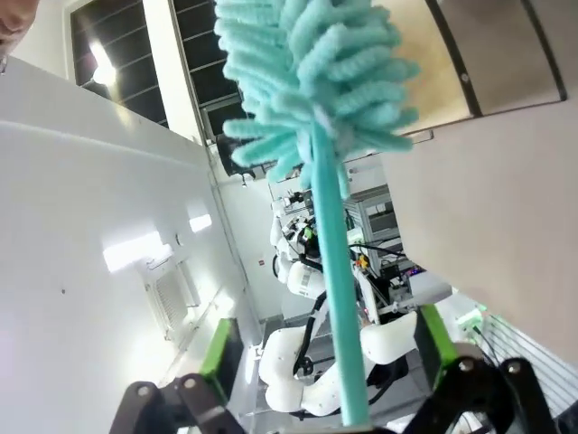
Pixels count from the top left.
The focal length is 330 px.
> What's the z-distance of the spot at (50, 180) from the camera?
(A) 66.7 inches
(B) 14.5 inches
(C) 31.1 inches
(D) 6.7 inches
A
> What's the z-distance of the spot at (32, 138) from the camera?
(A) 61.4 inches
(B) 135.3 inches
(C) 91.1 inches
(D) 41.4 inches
A
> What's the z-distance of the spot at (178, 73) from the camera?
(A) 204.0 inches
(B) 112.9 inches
A
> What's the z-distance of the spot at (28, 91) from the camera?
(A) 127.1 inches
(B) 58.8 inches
B
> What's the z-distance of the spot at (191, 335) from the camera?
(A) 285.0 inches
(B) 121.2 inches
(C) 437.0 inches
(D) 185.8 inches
B
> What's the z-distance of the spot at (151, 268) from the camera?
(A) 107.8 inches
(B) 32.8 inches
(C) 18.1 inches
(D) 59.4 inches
A
